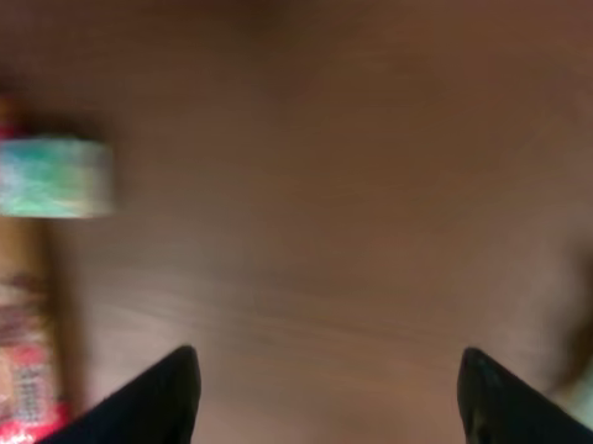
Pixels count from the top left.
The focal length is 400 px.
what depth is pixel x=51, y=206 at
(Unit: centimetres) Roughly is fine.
I'd say 29 cm.
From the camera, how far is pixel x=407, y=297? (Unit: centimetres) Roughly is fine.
Approximately 23 cm.
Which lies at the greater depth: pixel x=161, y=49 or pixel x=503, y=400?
Pixel x=161, y=49 is more distant.
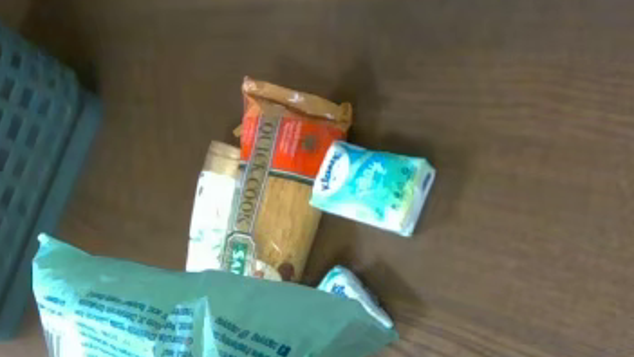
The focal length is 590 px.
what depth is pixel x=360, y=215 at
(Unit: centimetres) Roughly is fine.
I'd say 40 cm.
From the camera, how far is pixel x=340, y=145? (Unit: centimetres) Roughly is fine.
Approximately 43 cm.
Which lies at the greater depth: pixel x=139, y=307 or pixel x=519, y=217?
Pixel x=519, y=217 is more distant.
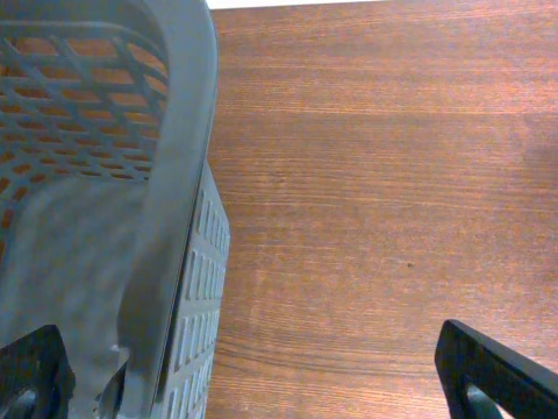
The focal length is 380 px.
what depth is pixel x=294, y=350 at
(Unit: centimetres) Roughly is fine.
I'd say 37 cm.
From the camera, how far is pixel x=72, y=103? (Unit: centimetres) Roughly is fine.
Approximately 26 cm.
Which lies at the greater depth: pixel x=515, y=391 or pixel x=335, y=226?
Pixel x=335, y=226 is more distant.
